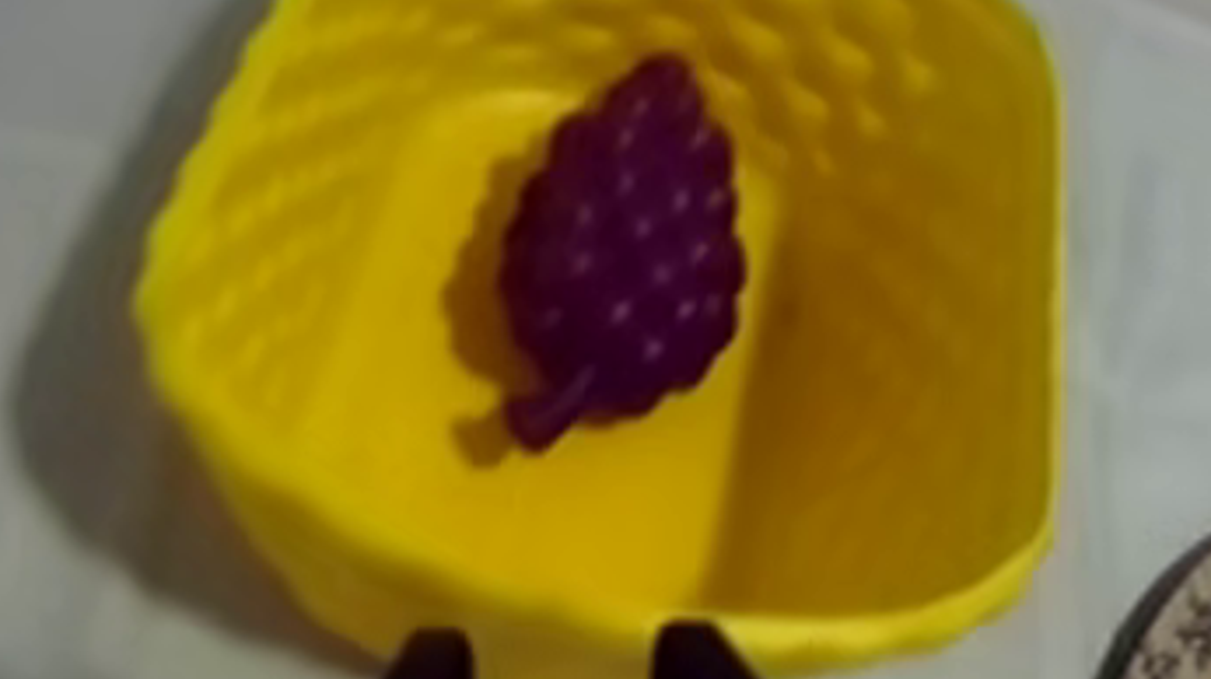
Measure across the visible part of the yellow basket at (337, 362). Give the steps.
Physical size ≈ 19.3 cm
Opposite edges: (220, 93), (1054, 474)
Apparent size = √((1054 − 220)² + (474 − 93)²) = 917 px
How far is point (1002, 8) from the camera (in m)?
0.350
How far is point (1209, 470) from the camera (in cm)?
42.9
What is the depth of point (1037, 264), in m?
0.307
